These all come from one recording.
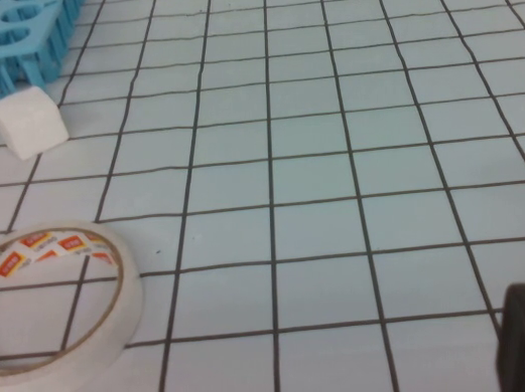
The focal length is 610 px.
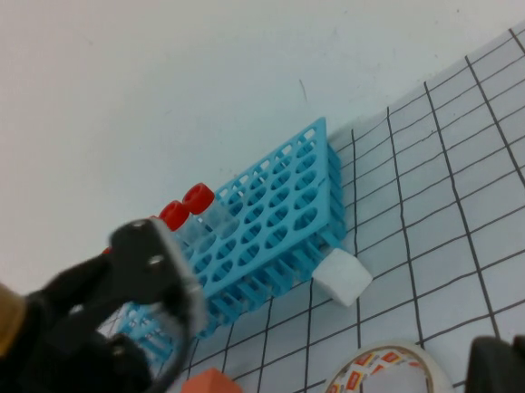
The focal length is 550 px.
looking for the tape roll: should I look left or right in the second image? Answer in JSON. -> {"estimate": "right"}
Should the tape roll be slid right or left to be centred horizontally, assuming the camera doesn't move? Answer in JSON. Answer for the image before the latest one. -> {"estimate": "right"}
